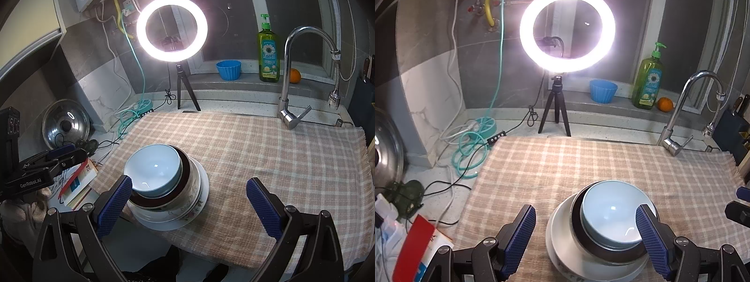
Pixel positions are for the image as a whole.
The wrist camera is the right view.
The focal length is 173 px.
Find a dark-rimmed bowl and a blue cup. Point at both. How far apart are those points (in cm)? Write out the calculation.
Dark-rimmed bowl: at (581, 235), depth ≈ 21.9 cm
Blue cup: at (603, 91), depth ≈ 59.2 cm
Gap across the image ≈ 36.2 cm
Depth gap = 59.2 - 21.9 = 37.3 cm
Straight-line distance = sqrt(gap across the image^2 + depth gap^2) = sqrt(36.2^2 + 37.3^2) = 52.0 cm
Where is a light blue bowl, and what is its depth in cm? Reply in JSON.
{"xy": [612, 213], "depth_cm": 22.9}
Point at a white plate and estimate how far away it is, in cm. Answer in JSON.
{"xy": [561, 244], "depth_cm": 25.7}
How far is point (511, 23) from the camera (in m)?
0.397
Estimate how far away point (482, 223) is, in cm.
29.8
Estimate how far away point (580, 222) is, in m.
0.233
